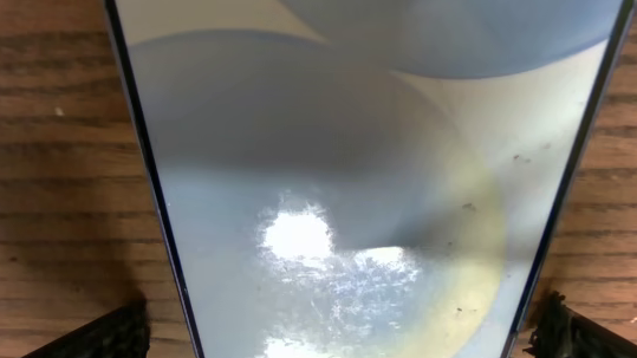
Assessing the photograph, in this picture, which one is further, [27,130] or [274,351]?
[274,351]

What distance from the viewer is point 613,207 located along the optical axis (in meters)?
0.08

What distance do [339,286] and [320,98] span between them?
0.04 metres

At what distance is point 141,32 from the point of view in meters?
0.07

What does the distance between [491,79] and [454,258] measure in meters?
0.04

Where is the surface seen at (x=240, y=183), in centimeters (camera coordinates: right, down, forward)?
(-1.5, 0.1, 7.7)

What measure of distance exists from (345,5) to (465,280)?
0.07 metres

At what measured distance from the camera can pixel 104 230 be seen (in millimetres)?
84

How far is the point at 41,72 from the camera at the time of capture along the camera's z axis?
2.68 inches

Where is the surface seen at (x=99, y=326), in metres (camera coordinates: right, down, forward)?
(-0.044, 0.030, 0.077)

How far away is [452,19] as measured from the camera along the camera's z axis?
0.205 ft

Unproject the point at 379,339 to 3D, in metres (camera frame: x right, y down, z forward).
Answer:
(0.016, 0.042, 0.099)

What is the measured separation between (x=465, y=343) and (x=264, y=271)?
0.06m

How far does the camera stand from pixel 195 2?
0.06 meters

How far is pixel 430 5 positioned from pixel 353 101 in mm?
20

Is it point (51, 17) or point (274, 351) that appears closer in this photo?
point (51, 17)

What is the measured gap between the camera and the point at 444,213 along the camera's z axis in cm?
8.0

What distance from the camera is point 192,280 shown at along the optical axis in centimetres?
9.0

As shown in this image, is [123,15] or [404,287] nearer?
[123,15]

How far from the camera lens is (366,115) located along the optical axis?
0.07m

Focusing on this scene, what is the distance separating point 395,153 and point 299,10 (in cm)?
3.1
